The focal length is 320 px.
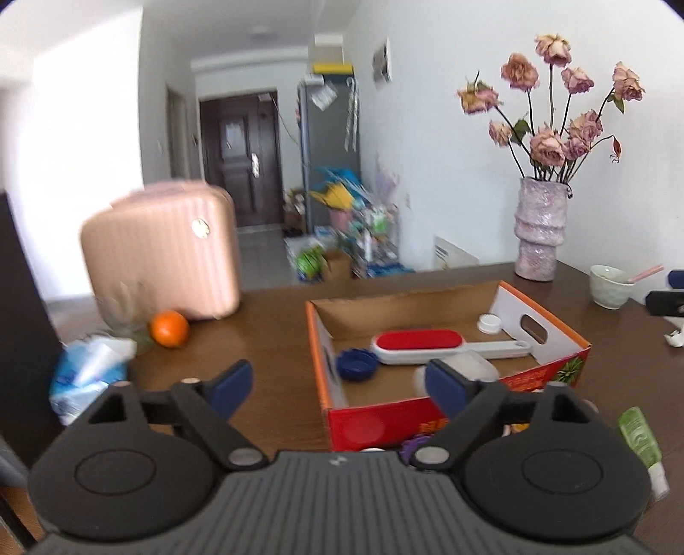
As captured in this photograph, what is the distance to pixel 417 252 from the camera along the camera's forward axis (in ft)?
6.387

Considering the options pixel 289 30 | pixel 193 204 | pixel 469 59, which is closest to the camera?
pixel 193 204

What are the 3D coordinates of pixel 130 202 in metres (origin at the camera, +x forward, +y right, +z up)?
(0.472, -0.377, 0.150)

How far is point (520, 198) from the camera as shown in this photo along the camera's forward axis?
0.651 meters

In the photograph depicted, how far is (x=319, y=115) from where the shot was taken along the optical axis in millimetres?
2764

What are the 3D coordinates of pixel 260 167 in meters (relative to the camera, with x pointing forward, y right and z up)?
(4.443, -1.186, 1.758)

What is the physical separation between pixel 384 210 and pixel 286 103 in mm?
3111

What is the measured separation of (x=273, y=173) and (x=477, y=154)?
3.861 m

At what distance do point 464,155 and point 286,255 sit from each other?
2503 millimetres

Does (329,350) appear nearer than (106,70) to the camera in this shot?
Yes

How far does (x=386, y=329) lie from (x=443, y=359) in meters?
0.137

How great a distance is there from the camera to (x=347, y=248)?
261.3cm

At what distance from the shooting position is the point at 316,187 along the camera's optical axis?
2.958 meters

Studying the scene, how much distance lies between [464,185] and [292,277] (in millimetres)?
1883

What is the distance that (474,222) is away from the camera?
4.248 ft

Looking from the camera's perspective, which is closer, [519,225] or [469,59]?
[519,225]

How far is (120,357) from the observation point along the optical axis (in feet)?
1.183

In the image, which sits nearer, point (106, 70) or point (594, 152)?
point (594, 152)

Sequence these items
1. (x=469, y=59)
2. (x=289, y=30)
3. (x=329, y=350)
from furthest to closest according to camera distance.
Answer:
(x=289, y=30), (x=469, y=59), (x=329, y=350)

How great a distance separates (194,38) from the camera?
8.440 feet

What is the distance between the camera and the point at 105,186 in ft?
6.937

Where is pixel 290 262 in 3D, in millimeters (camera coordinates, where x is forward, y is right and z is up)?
(3001, -469, 222)

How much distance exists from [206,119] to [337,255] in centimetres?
329.0
